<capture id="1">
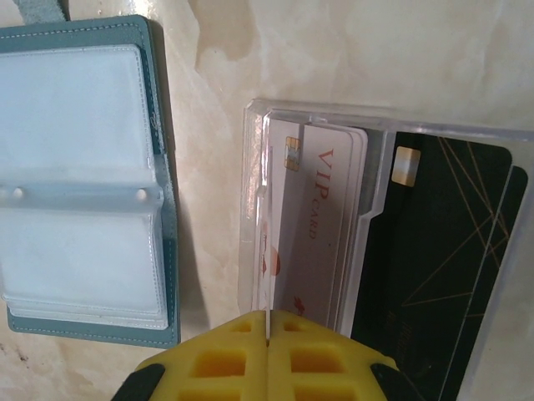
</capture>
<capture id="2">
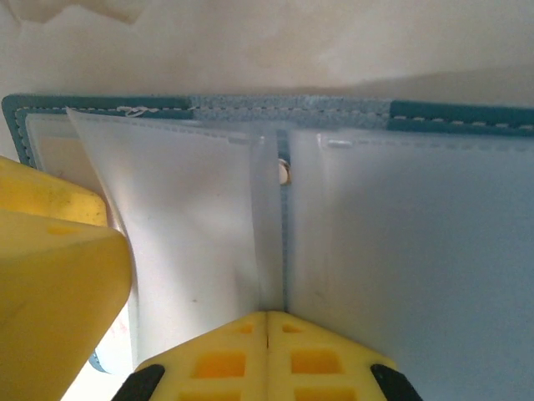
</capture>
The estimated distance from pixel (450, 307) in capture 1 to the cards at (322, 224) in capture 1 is 1.7 inches.
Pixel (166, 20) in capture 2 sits 2.8 inches from the camera.
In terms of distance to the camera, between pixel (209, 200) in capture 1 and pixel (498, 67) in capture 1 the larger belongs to pixel (209, 200) in capture 1.
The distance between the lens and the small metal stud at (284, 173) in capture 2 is 2.8 inches.
